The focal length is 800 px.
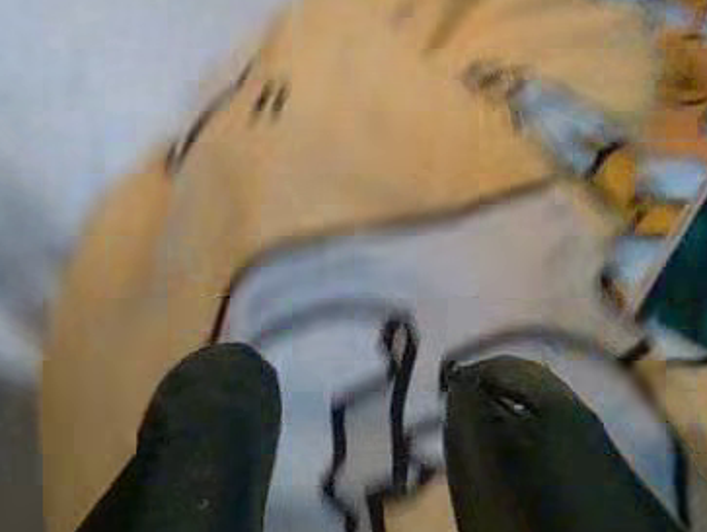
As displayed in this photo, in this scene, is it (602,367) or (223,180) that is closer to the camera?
(602,367)

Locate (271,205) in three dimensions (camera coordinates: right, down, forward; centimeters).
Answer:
(-3.9, -2.8, 37.6)

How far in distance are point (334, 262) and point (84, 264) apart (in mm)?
142

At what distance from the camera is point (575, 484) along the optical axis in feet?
0.234

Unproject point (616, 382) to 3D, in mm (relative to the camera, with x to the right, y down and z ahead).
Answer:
(108, 49, 331)

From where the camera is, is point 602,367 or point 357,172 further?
point 357,172

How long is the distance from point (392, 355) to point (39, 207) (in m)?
0.229

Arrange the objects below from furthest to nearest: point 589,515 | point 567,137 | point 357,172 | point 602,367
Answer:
point 567,137 > point 357,172 > point 602,367 > point 589,515

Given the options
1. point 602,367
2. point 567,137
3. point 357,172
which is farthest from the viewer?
point 567,137

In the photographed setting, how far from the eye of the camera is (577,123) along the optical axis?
0.498 metres

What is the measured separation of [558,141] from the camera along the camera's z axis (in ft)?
1.567

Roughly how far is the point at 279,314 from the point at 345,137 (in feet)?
0.333

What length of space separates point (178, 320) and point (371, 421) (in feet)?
0.356

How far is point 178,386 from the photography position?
0.087 m

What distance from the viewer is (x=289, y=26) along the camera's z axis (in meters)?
0.506

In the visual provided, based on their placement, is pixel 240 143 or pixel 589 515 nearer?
pixel 589 515

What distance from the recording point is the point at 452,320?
0.343 metres

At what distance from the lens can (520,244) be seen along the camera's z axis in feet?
1.224

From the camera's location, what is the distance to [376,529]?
301 millimetres

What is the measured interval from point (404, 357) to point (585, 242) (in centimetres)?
11.2

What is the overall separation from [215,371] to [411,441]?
0.232 m

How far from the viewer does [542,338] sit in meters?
0.339

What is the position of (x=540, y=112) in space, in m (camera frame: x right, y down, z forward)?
(0.112, -0.092, 0.495)
